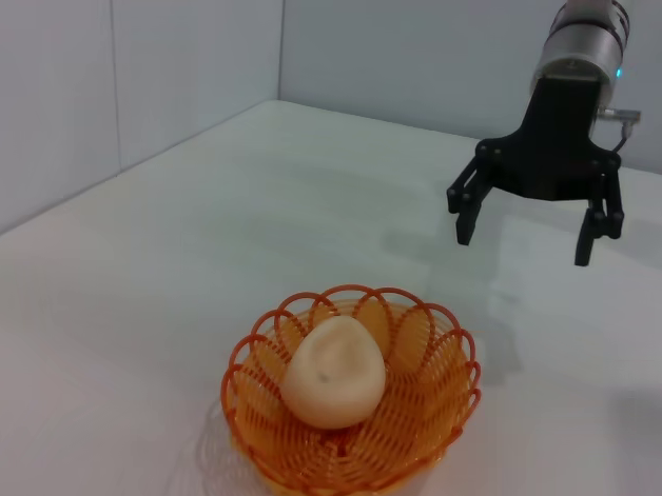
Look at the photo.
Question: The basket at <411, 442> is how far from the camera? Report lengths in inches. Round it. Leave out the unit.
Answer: 13

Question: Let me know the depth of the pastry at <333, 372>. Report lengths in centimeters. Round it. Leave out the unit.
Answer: 34

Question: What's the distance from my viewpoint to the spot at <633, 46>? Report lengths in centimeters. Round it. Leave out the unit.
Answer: 77

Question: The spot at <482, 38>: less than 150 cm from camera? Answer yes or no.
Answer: yes

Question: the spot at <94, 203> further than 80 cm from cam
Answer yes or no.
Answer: no

